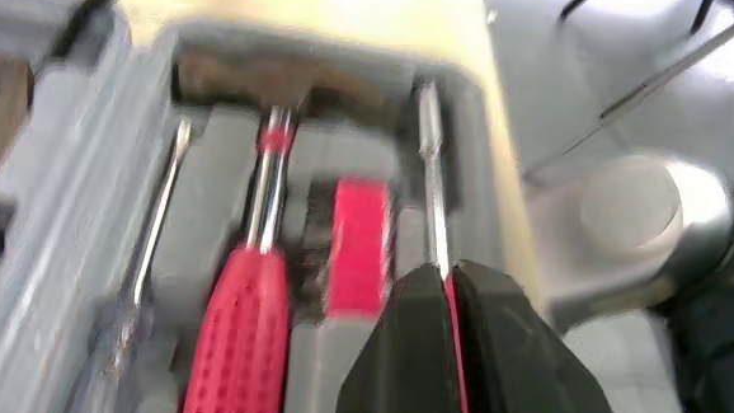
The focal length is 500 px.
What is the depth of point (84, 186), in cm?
13.1
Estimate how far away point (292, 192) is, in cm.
15.4
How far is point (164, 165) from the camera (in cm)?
14.7
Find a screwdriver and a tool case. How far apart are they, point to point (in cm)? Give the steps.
Screwdriver: at (231, 412), depth ≈ 11.2 cm
Tool case: at (74, 182), depth ≈ 13.1 cm
Difference across the image ≈ 7.3 cm
Depth difference = 13.1 − 11.2 = 1.9 cm
Distance = √(difference across the image² + depth difference²) = √(7.3² + 1.9²) = 7.5 cm
